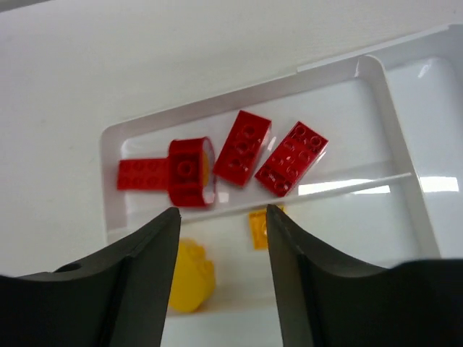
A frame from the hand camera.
Q1. Would pulling the tray at (x=381, y=198) to the left bring it closer to the centre of the photo?
A1. yes

Q2. To protect a centred gripper from the tray at (x=381, y=198), on which side should a bumper pad go, left or right?
A2. right

